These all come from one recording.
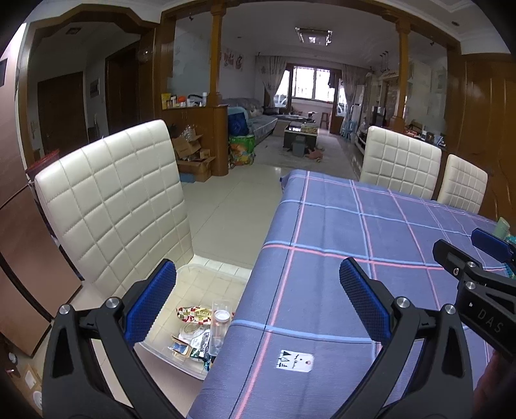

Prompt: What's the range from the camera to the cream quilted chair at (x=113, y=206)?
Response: 14.2 inches

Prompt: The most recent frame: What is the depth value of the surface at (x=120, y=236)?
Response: 15.1 inches

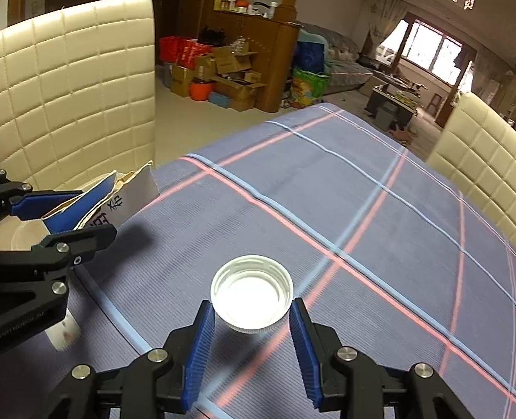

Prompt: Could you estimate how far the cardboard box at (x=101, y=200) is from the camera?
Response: 5.4 inches

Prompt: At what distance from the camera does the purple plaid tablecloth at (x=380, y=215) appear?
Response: 11.5 inches

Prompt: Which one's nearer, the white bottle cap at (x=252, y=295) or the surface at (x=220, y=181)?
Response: the white bottle cap at (x=252, y=295)

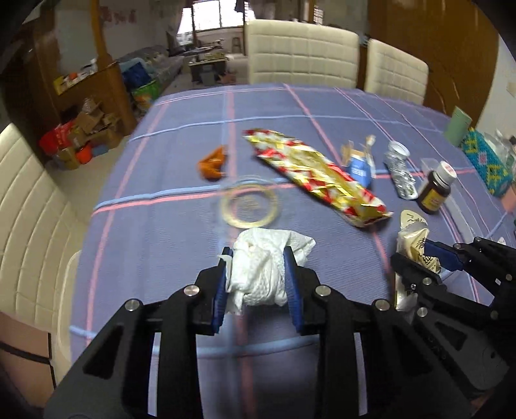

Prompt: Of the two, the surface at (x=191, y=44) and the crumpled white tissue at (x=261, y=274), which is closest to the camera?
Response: the crumpled white tissue at (x=261, y=274)

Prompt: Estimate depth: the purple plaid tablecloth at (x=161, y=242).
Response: 7.3 inches

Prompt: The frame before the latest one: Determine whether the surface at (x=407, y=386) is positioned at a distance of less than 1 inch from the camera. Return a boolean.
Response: false

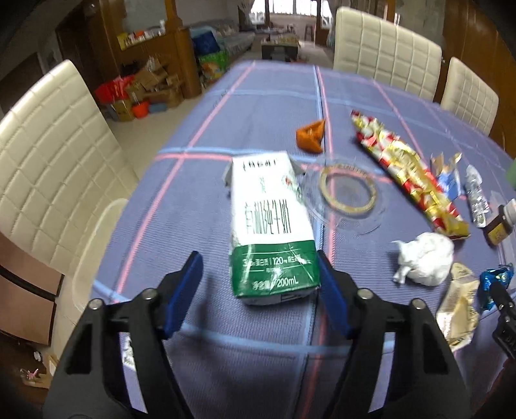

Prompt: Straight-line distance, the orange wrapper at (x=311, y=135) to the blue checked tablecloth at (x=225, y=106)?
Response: 5.8 inches

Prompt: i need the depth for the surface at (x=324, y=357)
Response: 3.9 inches

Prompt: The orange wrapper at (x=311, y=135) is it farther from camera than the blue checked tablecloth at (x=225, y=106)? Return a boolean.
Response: false

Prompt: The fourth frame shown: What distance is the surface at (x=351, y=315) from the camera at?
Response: 2.5 inches

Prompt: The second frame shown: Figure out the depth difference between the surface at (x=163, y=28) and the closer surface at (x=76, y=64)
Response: 76.6 inches

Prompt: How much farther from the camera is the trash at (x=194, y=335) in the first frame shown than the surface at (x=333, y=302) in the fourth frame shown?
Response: 13.6 inches

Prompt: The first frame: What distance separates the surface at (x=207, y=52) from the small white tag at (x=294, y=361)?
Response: 112.6 inches

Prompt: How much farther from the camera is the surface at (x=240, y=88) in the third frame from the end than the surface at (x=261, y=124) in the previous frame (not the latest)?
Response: 70.2 inches

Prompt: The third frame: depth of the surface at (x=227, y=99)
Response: 15.6 inches

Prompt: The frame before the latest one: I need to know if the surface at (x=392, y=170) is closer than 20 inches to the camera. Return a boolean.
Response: true

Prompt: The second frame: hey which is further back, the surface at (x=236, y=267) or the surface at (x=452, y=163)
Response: the surface at (x=452, y=163)

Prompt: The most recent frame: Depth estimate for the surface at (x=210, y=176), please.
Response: 7.5 inches

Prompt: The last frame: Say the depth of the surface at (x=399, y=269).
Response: 4.9 inches

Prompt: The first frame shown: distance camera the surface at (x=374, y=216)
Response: 18.2 inches

